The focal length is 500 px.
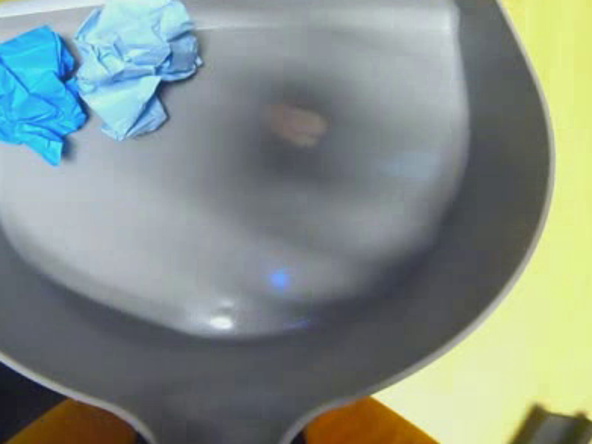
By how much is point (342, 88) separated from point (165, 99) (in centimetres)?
5.7

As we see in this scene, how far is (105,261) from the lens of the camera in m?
0.136

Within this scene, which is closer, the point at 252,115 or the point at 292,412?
the point at 292,412

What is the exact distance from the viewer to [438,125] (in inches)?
5.84

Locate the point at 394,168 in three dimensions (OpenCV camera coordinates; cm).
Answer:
(3.1, -1.8, 14.7)

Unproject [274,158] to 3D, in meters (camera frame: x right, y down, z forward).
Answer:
(-0.006, -0.022, 0.146)

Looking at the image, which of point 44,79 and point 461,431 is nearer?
point 44,79

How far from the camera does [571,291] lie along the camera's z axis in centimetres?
19.4

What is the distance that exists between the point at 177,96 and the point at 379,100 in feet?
0.212

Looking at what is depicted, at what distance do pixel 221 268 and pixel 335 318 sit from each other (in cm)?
3.7

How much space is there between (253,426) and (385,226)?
0.250 feet

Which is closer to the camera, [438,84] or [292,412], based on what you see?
[292,412]

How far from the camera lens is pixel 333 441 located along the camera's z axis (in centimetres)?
9.2

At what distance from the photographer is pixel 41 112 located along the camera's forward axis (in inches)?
5.30

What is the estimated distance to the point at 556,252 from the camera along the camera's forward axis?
0.196 metres

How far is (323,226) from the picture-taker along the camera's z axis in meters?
0.144

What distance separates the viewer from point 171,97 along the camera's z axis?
145 mm

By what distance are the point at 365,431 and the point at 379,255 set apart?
6.2cm

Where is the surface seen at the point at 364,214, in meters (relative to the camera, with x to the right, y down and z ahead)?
(0.021, -0.002, 0.145)

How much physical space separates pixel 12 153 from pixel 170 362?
0.093m

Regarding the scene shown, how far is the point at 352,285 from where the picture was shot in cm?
14.0
